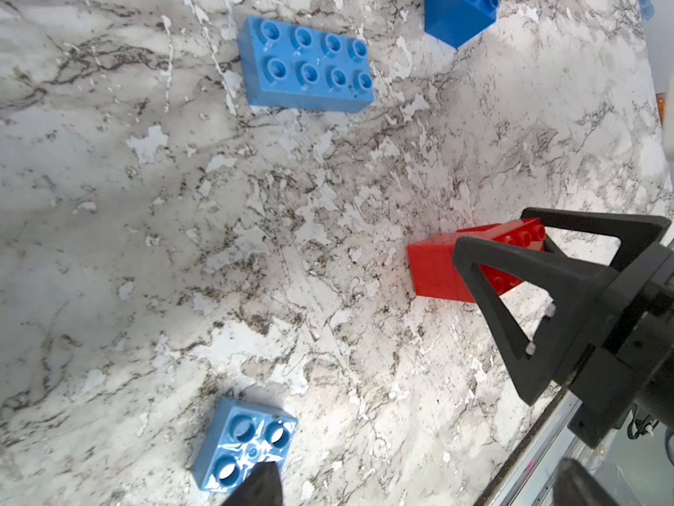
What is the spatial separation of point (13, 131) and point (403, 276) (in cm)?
18.6

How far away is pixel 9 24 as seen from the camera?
6.52 inches

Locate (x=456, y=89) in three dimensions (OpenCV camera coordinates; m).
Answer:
(0.092, -0.116, 0.276)

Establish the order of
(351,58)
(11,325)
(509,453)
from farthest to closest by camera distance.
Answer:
(509,453)
(351,58)
(11,325)

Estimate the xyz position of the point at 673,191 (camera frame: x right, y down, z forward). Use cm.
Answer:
(56.8, -9.9, 54.3)

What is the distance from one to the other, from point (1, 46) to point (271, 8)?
111 mm

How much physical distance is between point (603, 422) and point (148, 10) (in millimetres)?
247

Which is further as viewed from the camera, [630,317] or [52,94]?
[52,94]

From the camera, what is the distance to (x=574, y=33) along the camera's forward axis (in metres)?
0.367

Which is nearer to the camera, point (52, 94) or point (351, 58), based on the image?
point (52, 94)

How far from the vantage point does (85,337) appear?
17.0cm

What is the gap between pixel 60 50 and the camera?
0.172 meters

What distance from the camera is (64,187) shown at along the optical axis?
0.170 metres

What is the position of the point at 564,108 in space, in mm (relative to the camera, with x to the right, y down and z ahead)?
(232, -138, 350)

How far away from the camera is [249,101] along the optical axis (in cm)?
20.2

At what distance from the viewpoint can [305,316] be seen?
0.211 m

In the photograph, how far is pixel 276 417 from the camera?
0.181 meters

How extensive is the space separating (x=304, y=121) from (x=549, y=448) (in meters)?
0.323

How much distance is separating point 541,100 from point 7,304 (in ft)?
1.264

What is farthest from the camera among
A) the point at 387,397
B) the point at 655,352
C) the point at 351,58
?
the point at 387,397

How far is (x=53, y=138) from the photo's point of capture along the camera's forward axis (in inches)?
6.66

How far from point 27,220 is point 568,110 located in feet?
1.375

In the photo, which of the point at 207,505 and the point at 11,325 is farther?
the point at 207,505
